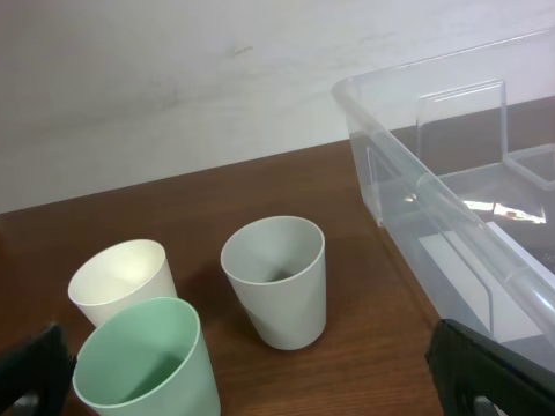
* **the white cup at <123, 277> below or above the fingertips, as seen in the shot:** above
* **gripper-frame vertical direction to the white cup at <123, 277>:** down
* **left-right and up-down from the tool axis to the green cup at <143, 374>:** 8 centimeters left; 15 centimeters down
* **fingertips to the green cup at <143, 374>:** 21 centimeters
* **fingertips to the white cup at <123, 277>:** 27 centimeters
